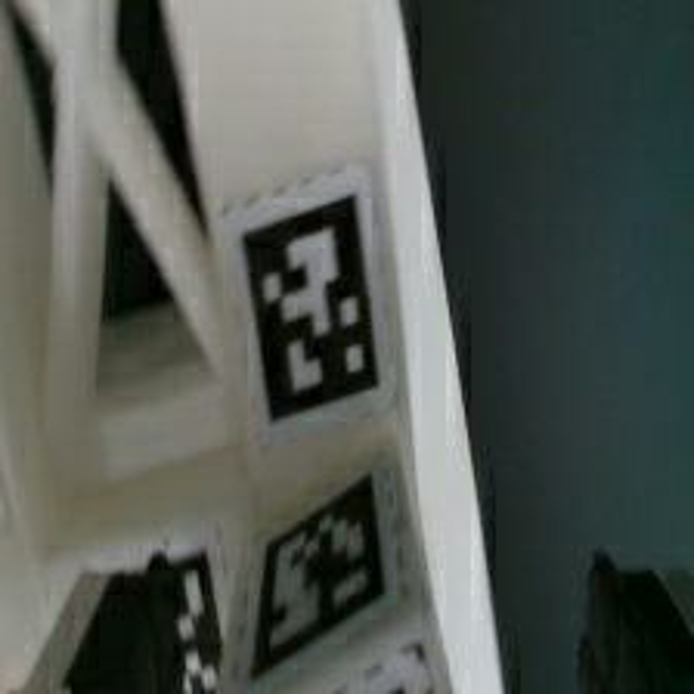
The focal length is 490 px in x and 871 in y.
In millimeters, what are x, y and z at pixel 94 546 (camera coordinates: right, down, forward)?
(-42, 19, 80)

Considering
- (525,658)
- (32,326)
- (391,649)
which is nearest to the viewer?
(391,649)

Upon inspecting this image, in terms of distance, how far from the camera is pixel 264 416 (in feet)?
0.282

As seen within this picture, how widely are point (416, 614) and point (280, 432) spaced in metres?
0.032

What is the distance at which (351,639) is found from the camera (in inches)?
2.62

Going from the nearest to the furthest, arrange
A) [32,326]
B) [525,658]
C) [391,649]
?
1. [391,649]
2. [32,326]
3. [525,658]

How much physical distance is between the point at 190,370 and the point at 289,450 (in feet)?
0.076

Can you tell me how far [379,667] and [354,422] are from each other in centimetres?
2.8

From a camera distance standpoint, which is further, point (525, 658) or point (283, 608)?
point (525, 658)

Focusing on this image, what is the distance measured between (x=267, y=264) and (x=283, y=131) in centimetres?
1.2

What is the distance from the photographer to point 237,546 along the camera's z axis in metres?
0.091

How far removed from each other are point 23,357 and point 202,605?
0.126 ft

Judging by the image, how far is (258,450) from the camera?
0.286ft

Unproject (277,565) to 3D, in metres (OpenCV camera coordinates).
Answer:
(-0.012, 0.020, 0.079)

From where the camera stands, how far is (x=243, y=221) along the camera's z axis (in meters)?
0.080

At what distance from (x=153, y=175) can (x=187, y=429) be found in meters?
0.027

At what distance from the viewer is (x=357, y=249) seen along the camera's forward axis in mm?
82

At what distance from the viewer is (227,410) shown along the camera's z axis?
94 mm

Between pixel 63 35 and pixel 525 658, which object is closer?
pixel 63 35

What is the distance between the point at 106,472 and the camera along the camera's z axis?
9.4 centimetres

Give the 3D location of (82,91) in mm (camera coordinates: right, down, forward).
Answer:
(-45, -24, 83)

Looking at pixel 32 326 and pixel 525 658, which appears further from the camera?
pixel 525 658

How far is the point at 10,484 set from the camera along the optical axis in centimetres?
8.1
